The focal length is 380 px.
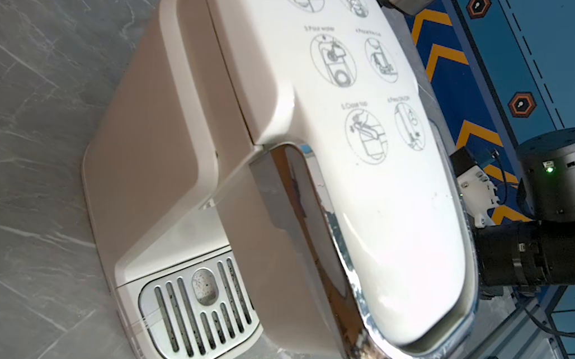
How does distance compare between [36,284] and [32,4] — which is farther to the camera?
[32,4]

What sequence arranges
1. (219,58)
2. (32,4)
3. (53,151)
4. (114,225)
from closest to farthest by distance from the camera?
(219,58) → (114,225) → (53,151) → (32,4)

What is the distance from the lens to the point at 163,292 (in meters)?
0.294

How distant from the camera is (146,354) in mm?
275

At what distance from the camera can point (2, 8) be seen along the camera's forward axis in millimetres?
321

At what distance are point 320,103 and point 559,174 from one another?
26.3 cm

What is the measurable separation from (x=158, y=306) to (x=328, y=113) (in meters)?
0.217

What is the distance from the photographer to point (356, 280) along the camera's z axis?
126 mm

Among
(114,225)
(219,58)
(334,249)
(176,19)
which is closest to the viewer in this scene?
(334,249)

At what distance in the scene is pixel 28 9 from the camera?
1.090 ft

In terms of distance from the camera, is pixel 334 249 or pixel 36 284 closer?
pixel 334 249

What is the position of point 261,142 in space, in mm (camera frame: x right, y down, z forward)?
(-9, -13, 138)

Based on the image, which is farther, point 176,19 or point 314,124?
point 176,19

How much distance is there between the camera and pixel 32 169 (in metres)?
0.294

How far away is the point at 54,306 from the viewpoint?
0.273 m

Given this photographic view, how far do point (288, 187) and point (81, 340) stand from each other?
226 mm

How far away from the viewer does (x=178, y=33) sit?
0.171m

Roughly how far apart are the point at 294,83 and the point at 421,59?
2.474 feet

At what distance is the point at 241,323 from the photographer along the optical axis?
0.319 metres

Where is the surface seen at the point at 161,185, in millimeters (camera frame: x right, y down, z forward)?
(-63, 3, 195)

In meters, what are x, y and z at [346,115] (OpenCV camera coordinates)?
(0.023, -0.023, 0.143)

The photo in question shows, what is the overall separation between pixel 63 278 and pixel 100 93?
15.1cm

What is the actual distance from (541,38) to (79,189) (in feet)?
2.363
